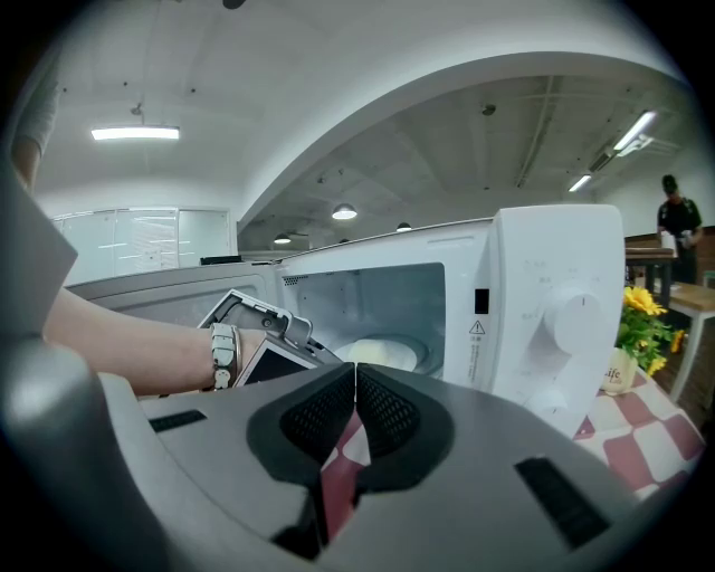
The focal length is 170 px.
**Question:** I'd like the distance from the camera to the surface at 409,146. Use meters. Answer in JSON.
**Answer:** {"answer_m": 2.746}

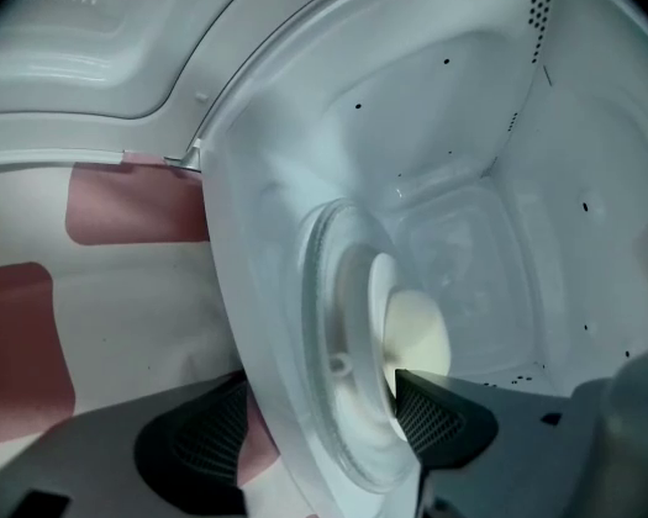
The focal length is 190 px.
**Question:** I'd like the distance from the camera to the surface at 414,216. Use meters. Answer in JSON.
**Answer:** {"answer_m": 0.265}

